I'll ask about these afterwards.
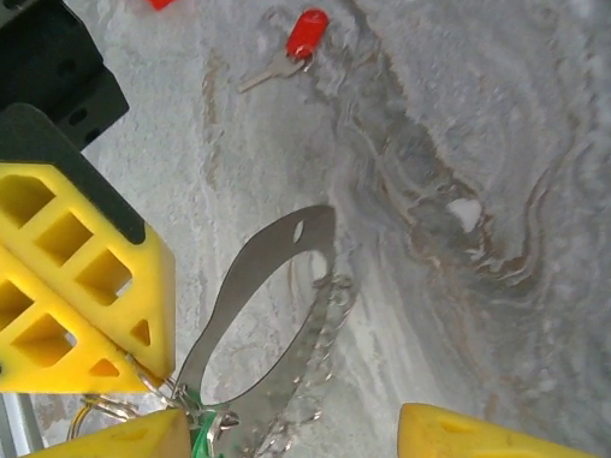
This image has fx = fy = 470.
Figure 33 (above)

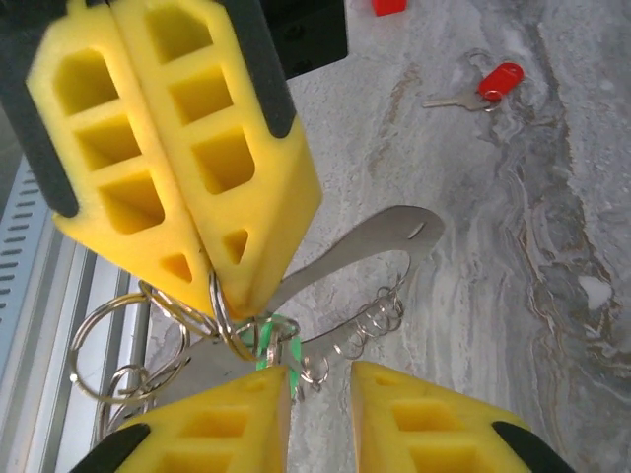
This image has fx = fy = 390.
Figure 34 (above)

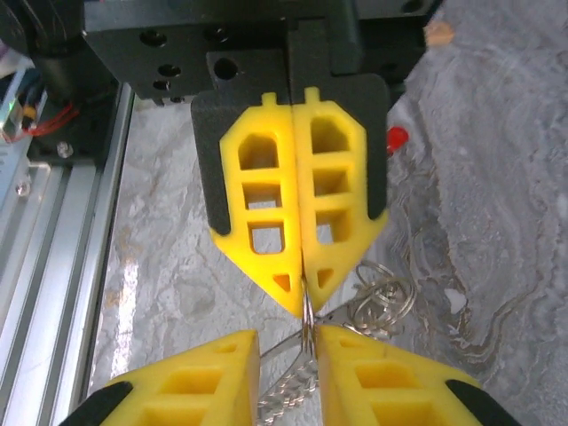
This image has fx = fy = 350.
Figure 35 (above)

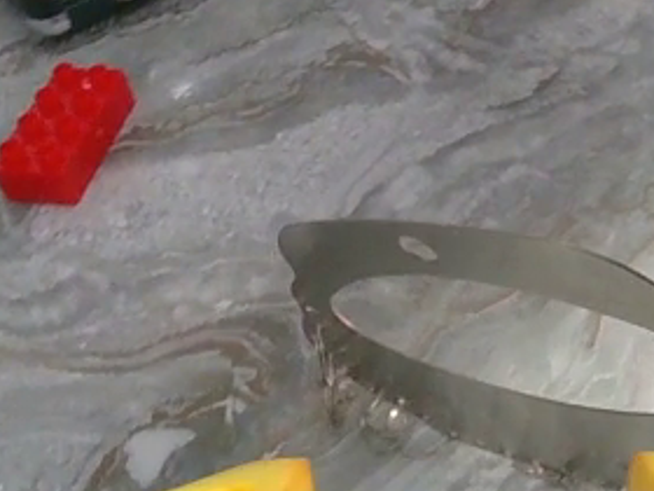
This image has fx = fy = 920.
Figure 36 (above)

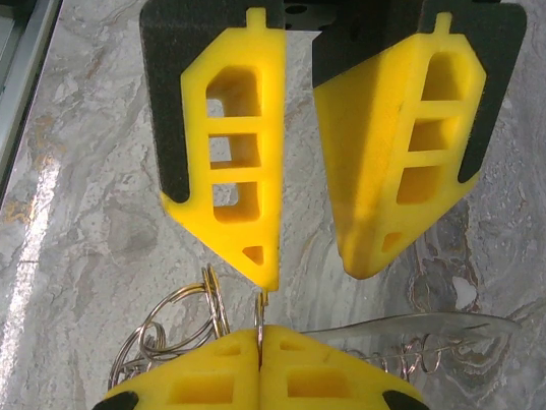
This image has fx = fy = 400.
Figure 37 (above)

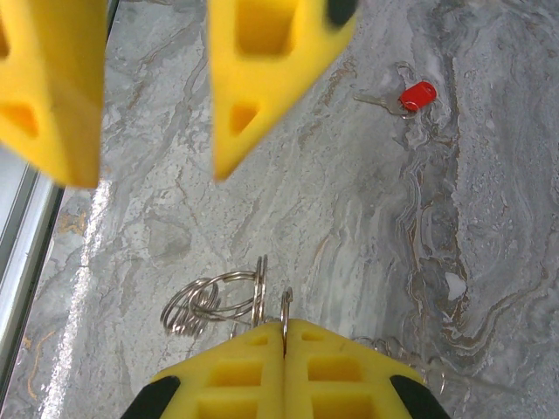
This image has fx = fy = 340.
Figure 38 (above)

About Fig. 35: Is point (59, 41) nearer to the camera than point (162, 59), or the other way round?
Point (162, 59).

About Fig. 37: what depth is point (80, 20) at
About 268 millimetres.

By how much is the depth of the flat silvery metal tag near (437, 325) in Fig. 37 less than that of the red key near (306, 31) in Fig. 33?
95 millimetres.

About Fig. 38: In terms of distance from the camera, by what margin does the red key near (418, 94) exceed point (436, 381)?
About 89 millimetres.

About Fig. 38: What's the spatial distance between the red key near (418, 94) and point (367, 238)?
About 160 millimetres.

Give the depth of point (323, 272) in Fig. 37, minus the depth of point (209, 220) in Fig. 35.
157 millimetres.

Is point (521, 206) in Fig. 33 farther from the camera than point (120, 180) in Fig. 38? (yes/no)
Yes.

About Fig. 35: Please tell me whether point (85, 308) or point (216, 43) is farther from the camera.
Point (85, 308).

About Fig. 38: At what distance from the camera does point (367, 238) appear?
About 265 millimetres.

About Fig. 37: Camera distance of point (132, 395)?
About 63 millimetres.

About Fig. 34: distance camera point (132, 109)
About 69 millimetres.

